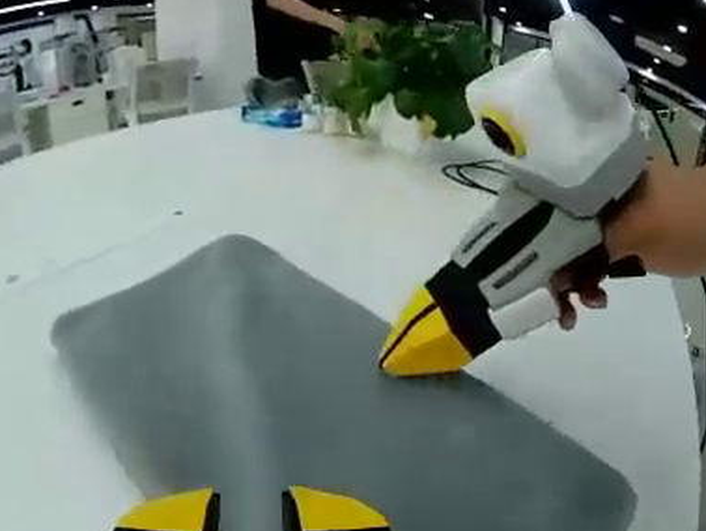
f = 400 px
<question>What's the as-the-crow-flies distance from the potted plant at (402, 62) to the grey towel at (318, 399) in m?</question>
<answer>0.640</answer>
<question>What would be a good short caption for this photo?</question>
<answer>Handheld gripper touching a grey cloth</answer>
<question>how far is it the spot at (310, 273) to the spot at (486, 247)
Give it in m.</question>
<answer>0.174</answer>
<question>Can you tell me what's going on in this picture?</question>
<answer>A hand holds a white and grey gripper device with yellow tips against a grey cloth spread on a white table, with a leafy green plant and an indoor workspace in the background.</answer>
